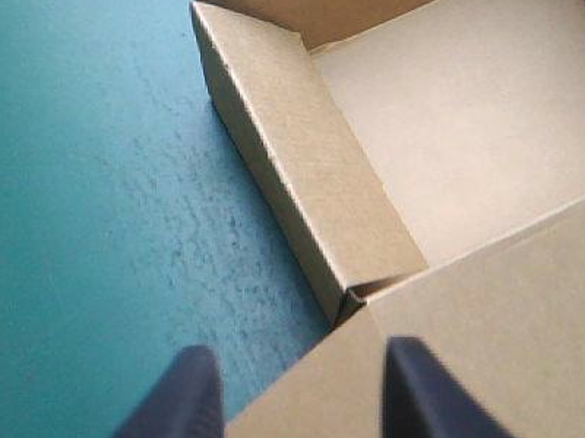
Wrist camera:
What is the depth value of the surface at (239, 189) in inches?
17.3

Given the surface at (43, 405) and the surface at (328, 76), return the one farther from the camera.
surface at (328, 76)

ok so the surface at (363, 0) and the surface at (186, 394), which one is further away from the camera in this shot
surface at (363, 0)

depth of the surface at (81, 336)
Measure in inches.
16.1

